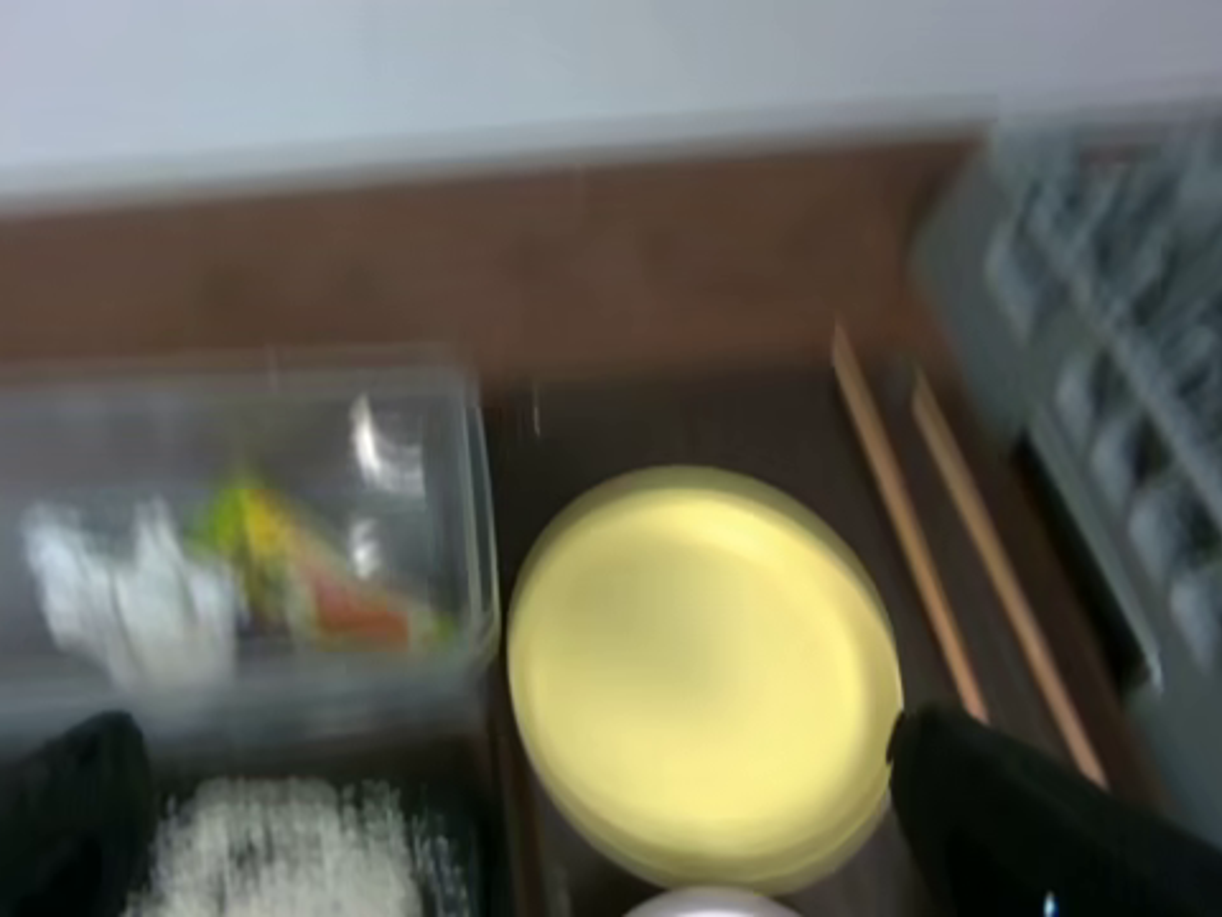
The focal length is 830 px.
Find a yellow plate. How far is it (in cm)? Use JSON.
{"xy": [703, 666], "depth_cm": 40.5}
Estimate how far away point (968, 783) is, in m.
0.07
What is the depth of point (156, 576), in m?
0.38
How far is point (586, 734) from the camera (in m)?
0.39
